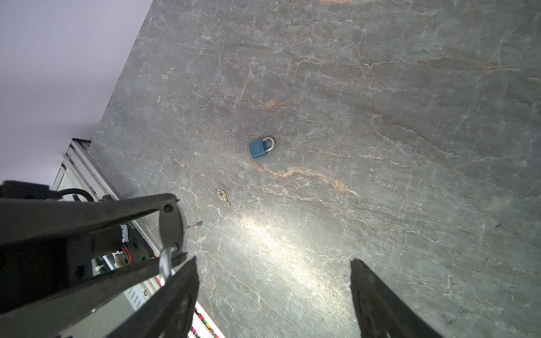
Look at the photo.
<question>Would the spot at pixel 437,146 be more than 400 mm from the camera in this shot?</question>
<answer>no</answer>
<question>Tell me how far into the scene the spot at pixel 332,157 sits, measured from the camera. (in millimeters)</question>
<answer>276 mm</answer>
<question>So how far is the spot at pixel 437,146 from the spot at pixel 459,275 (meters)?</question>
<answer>0.140 m</answer>
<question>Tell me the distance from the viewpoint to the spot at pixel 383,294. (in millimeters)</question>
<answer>71 mm</answer>
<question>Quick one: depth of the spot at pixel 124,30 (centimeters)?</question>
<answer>47.1 cm</answer>
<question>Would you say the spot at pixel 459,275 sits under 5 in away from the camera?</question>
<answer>no</answer>
